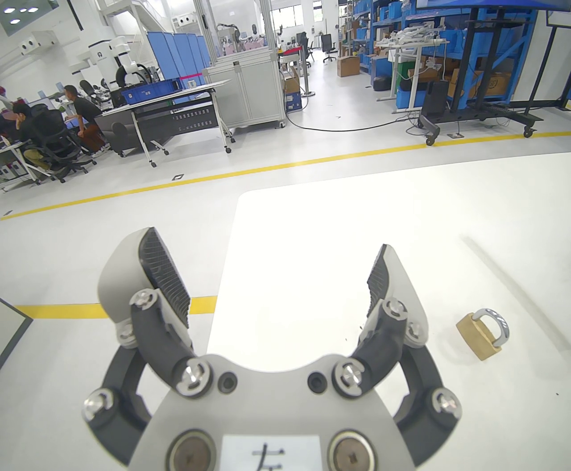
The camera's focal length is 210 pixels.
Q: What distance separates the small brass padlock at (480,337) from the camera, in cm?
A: 21.8 centimetres
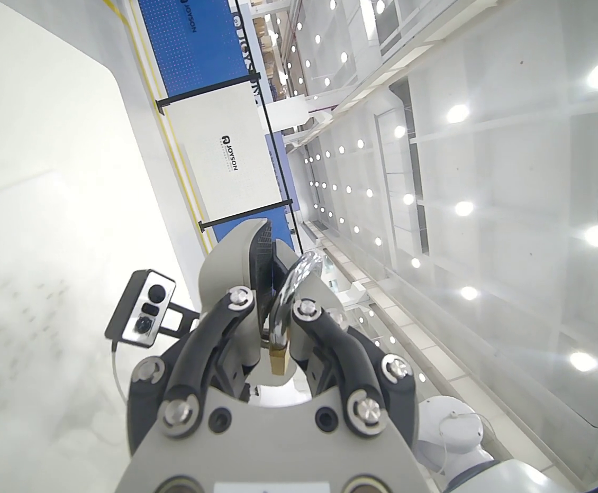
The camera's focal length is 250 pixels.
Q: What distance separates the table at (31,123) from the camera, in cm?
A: 24.5 centimetres
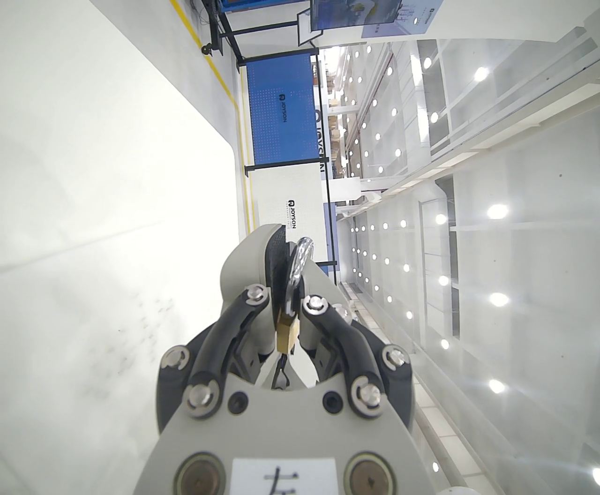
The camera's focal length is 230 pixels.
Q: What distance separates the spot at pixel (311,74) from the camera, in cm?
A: 281.8 centimetres
